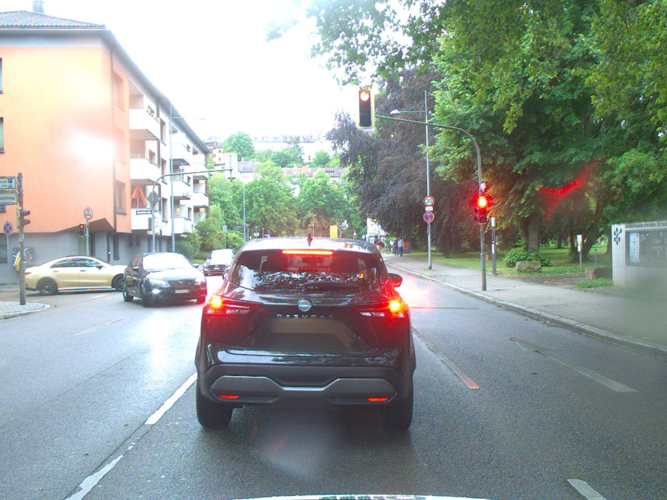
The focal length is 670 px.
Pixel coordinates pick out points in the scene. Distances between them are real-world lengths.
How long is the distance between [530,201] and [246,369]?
30.2 meters

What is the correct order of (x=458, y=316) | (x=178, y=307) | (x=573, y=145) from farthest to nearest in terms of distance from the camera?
1. (x=573, y=145)
2. (x=178, y=307)
3. (x=458, y=316)

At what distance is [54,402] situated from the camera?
6.78 m

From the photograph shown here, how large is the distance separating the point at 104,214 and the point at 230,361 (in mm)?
30355

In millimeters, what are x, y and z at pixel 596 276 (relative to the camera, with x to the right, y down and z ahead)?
(8834, 861, 22544)

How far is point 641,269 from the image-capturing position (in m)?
19.2

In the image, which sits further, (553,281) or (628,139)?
(628,139)

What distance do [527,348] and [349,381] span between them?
628cm

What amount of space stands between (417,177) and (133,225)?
18.1m

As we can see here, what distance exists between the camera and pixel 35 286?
25786mm

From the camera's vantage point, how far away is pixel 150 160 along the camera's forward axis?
44.4 metres

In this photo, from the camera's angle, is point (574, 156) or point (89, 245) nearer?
point (574, 156)

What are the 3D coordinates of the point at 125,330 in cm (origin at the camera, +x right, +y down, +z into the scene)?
(-412, 151, 1338)

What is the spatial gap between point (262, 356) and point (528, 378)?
425cm

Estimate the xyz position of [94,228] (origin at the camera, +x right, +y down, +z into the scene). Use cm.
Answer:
(-1210, -106, 3419)

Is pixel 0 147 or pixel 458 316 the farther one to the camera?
pixel 0 147

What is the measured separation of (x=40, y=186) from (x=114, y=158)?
3.90 metres

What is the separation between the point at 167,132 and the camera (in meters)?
51.6

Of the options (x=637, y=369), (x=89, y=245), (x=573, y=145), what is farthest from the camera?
(x=89, y=245)

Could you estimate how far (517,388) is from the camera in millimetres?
7458

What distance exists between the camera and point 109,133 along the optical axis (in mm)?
34373

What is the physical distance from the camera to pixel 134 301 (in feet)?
69.1

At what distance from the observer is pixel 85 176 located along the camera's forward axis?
109 feet
